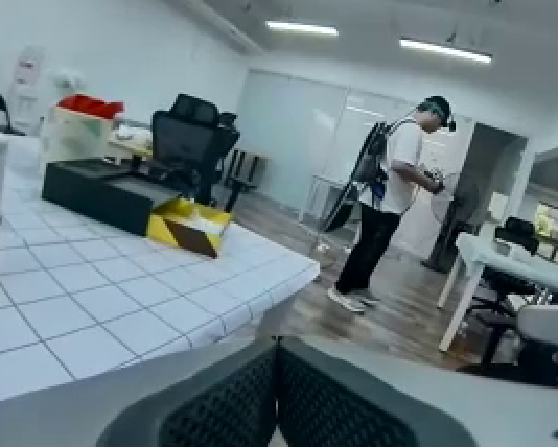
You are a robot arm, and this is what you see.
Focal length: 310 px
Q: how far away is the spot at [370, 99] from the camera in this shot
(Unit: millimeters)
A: Maybe 4965 mm.
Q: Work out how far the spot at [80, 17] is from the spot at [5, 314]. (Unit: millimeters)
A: About 4346 mm.
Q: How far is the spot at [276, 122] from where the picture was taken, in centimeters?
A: 564.9 cm.
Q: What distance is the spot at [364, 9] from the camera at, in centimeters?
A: Around 437.4 cm.
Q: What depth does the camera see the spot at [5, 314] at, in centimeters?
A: 26.8 cm, roughly.
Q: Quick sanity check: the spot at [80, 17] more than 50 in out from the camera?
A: Yes
